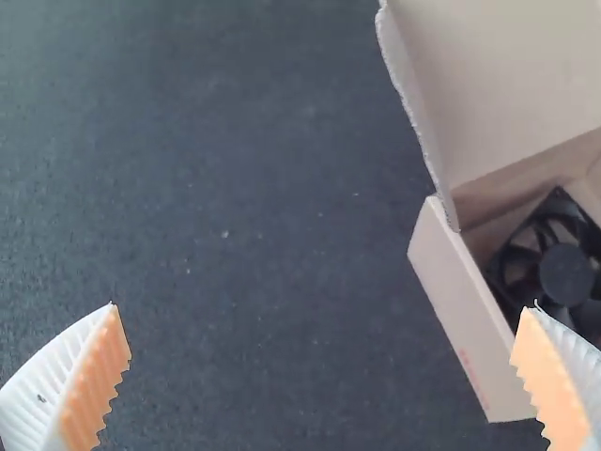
| the spot at <534, 215> depth from viewpoint | 325 mm |
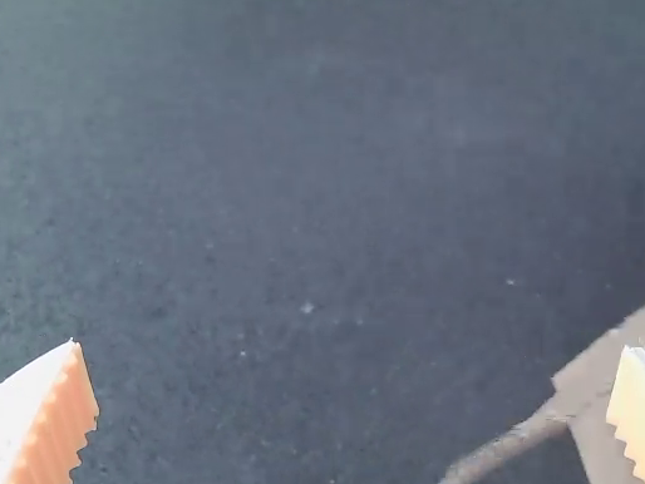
| the spot at <389, 364> depth from viewpoint | 299 mm |
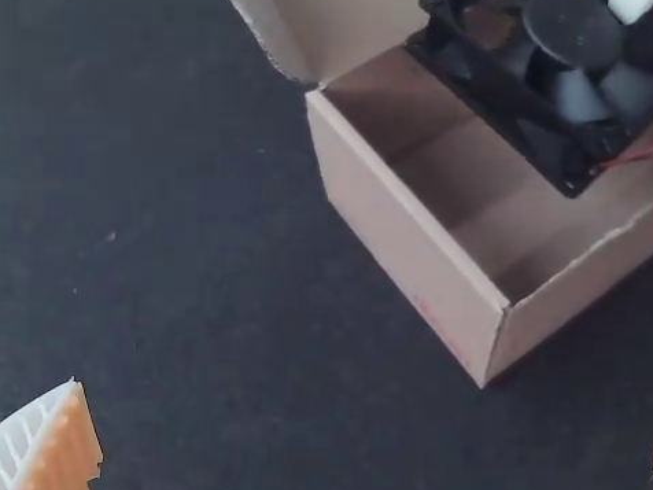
| the spot at <37, 236> depth from viewpoint | 399 mm |
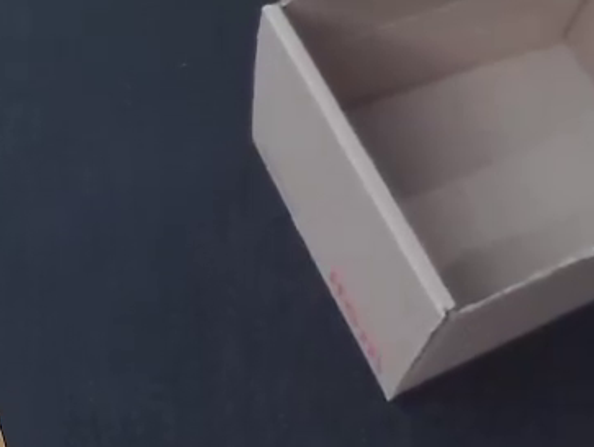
| the spot at <473, 61> depth from viewpoint | 402 mm |
